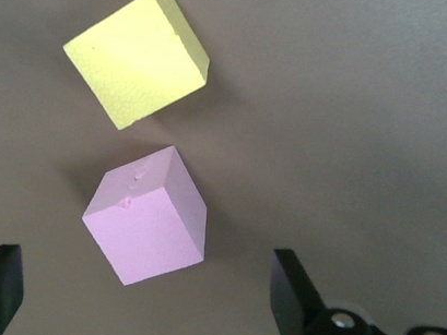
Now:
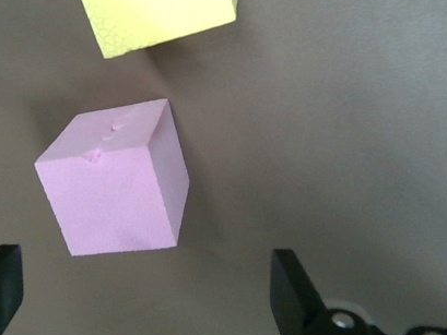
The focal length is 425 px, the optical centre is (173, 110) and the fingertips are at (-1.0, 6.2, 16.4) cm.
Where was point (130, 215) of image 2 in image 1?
[162, 243]
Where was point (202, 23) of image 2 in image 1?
[183, 91]
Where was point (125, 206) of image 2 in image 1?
[157, 236]
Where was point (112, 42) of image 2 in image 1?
[121, 117]
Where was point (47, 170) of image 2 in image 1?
[92, 221]
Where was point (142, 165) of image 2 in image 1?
[163, 202]
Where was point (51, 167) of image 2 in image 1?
[95, 218]
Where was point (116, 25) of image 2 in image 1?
[122, 105]
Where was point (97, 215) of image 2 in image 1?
[137, 247]
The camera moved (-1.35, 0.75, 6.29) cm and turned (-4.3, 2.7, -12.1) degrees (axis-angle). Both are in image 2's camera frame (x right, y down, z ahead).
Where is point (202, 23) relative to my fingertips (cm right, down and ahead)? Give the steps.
In image 1: (183, 91)
Lens distortion: small
Without the rotation = (183, 91) rotated by (4.3, -2.7, 12.1) degrees = (170, 60)
Parallax in y = 60 − 23 = 37 px
Pixels from centre = 60 − 110 = -50 px
Depth = (focal length × move down − pixels from centre × move ahead) ÷ parallax = (425 × 0.75 − (-50) × 6.29) ÷ 37 = (318.75 − (-314.5)) ÷ 37 = 633.25 ÷ 37 = 17.1 cm
Right of the camera = (x − centre x) × depth ÷ focal length = (202 − 173) × 17.1 ÷ 425 = 1.2 cm
Down from the camera = (y − centre y) × depth ÷ focal length = (23 − 110) × 17.1 ÷ 425 = -3.5 cm
From the fingertips = (right, down, depth) − fingertips = (1.2, -3.5, 17.1) − (-1.0, 6.2, 16.4) = (2.2, -9.7, 0.7) cm
Between the fingers? no
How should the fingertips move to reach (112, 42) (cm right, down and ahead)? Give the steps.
In image 1: (121, 117)
Lens distortion: small
Without the rotation = (121, 117) rotated by (4.3, -2.7, 12.1) degrees = (104, 72)
Parallax in y = 72 − 42 = 30 px
Pixels from centre = 72 − 110 = -38 px
Depth = (focal length × move down − pixels from centre × move ahead) ÷ parallax = (425 × 0.75 − (-38) × 6.29) ÷ 30 = (318.75 − (-239.02)) ÷ 30 = 557.77 ÷ 30 = 18.6 cm
Right of the camera = (x − centre x) × depth ÷ focal length = (112 − 173) × 18.6 ÷ 425 = -2.7 cm
Down from the camera = (y − centre y) × depth ÷ focal length = (42 − 110) × 18.6 ÷ 425 = -3.0 cm
From the fingertips = (right, down, depth) − fingertips = (-2.7, -3.0, 18.6) − (-1.0, 6.2, 16.4) = (-1.7, -9.2, 2.2) cm
Between the fingers? no
